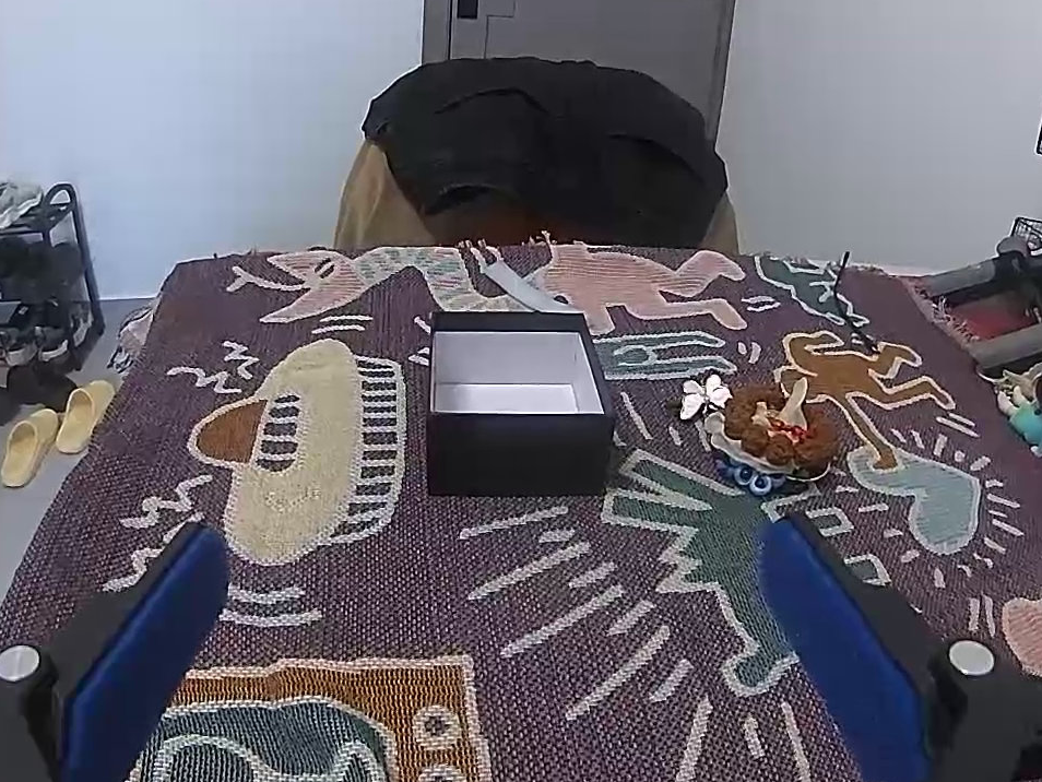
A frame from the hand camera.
[request] From the black box at 517,386 to the patterned woven cloth at 535,735: what is the 3D move in camera-relative left/right, up/down and forward/back?
[reply] 0.5 centimetres to the right, 14.1 centimetres down and 14.7 centimetres back
[request] Is a finger opening of 20 centimetres too small for the black box at 517,386? Yes or no?
[reply] no
